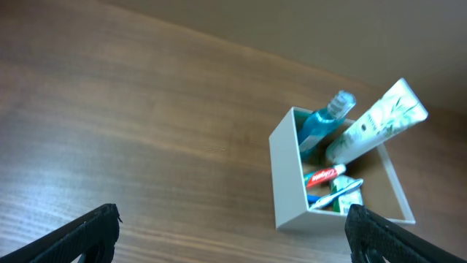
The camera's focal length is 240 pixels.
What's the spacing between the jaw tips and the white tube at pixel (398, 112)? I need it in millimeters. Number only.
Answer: 368
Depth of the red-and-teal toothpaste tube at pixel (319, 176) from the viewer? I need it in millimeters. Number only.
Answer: 441
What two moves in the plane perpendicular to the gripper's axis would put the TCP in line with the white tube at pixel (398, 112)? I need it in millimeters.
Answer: 250 to the right and 58 down
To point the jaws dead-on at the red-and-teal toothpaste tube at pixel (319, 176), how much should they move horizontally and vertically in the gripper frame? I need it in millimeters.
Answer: 161 to the right and 196 down
